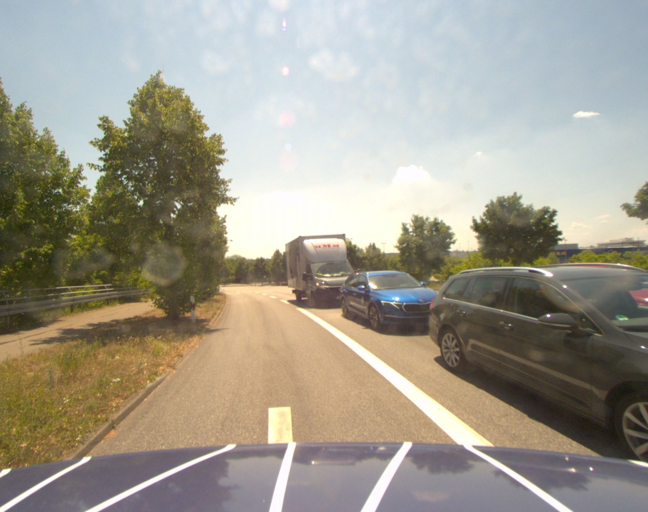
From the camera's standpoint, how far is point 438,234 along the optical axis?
41.9m

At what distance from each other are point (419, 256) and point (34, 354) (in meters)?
41.3

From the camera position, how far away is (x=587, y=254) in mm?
43817

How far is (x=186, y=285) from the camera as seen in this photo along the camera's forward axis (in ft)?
36.9

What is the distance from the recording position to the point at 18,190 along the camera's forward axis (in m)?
10.1

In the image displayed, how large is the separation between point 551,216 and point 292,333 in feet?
107

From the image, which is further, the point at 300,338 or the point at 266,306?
the point at 266,306

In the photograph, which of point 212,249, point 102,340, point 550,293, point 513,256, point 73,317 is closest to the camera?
point 550,293

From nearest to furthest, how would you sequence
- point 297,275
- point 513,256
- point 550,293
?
point 550,293 → point 297,275 → point 513,256

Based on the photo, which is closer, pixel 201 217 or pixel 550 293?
pixel 550 293

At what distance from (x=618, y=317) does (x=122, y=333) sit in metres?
10.3

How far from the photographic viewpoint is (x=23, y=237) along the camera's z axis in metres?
10.2

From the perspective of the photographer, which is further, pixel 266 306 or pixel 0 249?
pixel 266 306

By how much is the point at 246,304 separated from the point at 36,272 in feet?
32.7

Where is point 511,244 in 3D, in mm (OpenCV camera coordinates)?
(16975, -973, 33438)

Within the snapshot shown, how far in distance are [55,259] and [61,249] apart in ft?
1.30

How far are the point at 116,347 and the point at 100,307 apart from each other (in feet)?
34.6

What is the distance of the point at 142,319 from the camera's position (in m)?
12.1

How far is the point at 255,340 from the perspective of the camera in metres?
8.39

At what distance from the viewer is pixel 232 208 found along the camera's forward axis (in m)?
11.8

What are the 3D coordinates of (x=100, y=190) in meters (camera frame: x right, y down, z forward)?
(-14.10, -4.09, 20.37)

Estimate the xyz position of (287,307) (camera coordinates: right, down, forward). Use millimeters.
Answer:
(-1865, 2515, 16412)

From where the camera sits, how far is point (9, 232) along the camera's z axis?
29.3 feet
